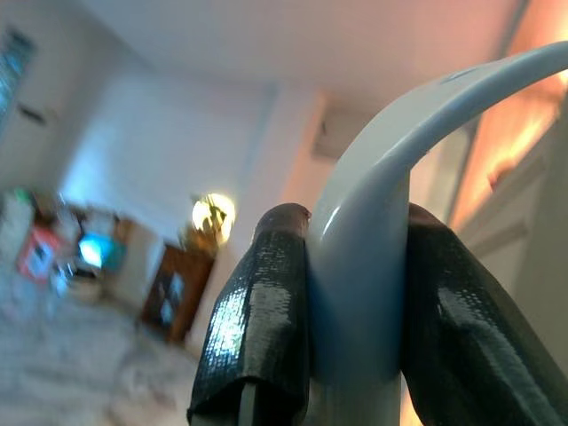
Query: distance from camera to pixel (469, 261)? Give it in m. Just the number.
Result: 0.063
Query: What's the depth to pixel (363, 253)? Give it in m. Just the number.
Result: 0.065
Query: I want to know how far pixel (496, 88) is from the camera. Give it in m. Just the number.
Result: 0.061
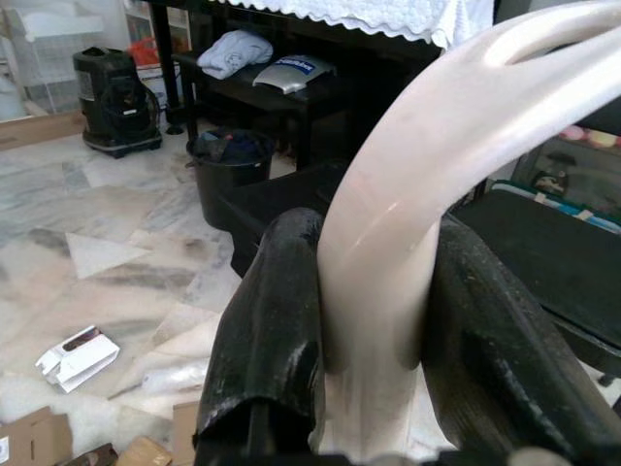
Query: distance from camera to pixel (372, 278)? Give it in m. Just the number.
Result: 0.061
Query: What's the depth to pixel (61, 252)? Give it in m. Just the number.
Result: 1.162
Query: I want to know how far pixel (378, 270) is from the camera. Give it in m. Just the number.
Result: 0.060
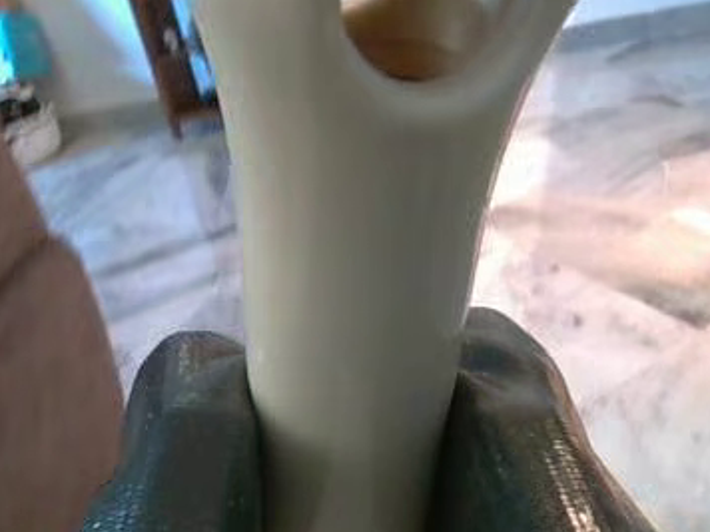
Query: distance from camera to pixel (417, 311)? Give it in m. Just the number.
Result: 0.073
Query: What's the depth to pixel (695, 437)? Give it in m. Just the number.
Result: 1.122
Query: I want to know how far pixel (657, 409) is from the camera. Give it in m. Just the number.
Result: 1.183
